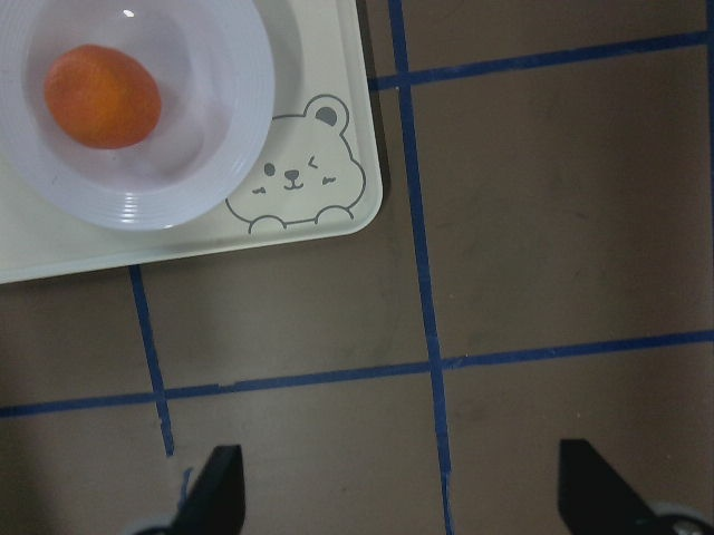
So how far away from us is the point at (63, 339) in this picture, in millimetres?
452mm
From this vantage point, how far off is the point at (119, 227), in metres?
0.426m
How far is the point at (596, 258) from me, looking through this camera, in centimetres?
42.1cm
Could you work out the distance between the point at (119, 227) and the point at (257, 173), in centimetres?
12.2cm
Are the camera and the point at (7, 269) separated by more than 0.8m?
no
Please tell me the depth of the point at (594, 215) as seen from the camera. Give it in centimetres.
41.5cm
